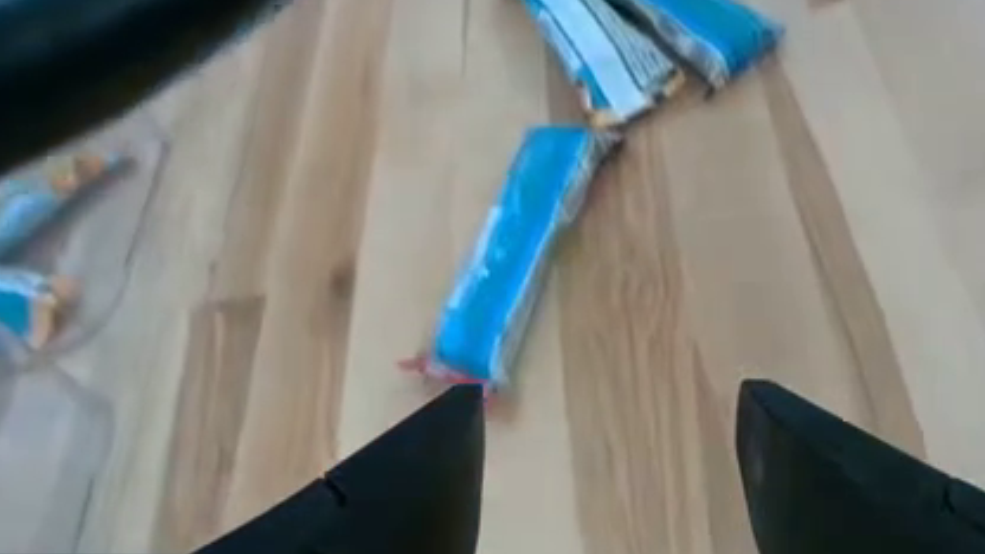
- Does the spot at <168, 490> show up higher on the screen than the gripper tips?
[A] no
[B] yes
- [A]
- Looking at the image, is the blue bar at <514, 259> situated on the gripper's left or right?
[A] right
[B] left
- [B]
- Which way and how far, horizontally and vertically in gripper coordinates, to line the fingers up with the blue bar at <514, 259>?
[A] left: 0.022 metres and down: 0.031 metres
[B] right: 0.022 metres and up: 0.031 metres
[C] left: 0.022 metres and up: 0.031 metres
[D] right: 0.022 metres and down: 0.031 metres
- [A]
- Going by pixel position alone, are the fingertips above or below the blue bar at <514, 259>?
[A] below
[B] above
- [A]
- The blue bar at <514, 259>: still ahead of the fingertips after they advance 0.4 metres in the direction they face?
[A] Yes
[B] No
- [B]
